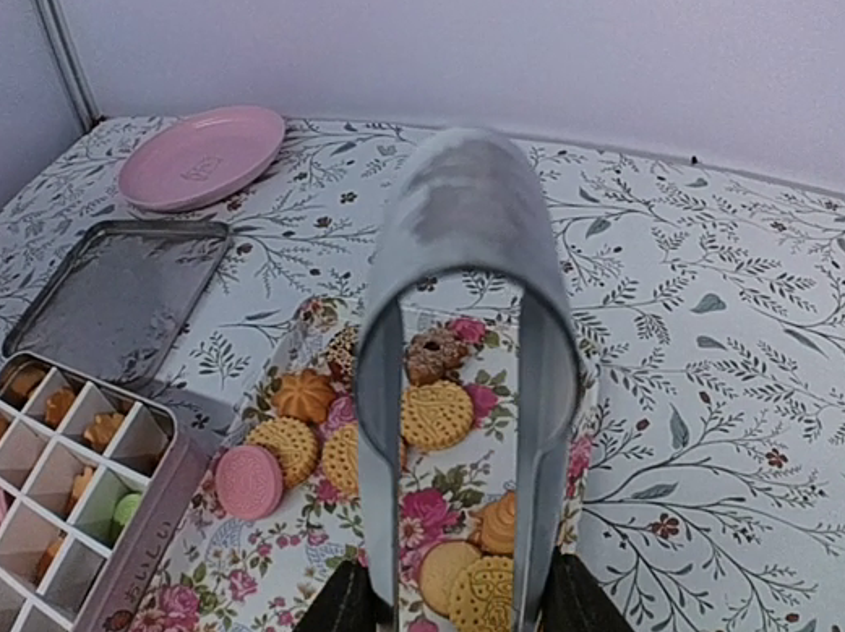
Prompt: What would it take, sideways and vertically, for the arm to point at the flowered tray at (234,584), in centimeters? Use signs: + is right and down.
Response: [-12.0, 16.5]

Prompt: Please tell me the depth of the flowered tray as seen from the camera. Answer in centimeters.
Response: 25.9

